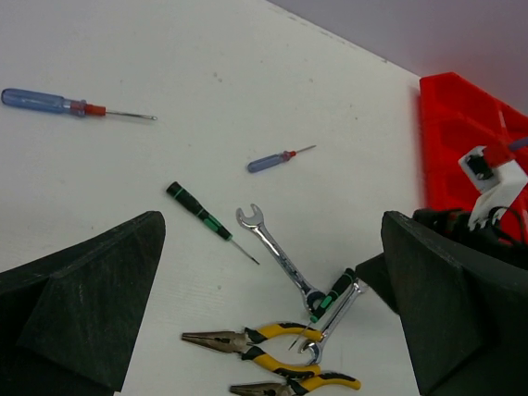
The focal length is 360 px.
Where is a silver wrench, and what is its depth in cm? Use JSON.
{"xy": [253, 224], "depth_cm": 47.2}
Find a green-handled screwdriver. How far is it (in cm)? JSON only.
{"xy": [175, 190], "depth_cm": 43.2}
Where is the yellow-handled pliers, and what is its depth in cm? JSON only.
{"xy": [243, 342], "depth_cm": 39.8}
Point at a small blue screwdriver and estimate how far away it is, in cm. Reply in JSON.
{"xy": [271, 160], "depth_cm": 52.3}
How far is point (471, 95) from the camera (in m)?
0.788
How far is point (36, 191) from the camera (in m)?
0.376
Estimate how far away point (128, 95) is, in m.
0.472
